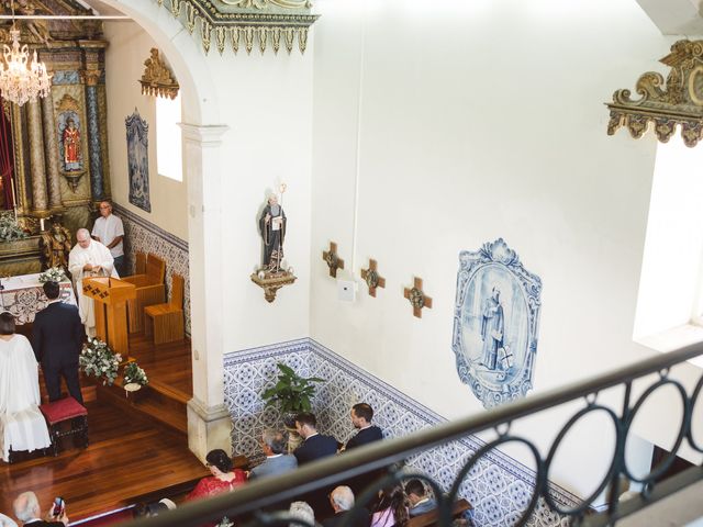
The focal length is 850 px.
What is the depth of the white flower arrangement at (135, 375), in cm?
1010.9
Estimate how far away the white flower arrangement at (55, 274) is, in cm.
1166.4
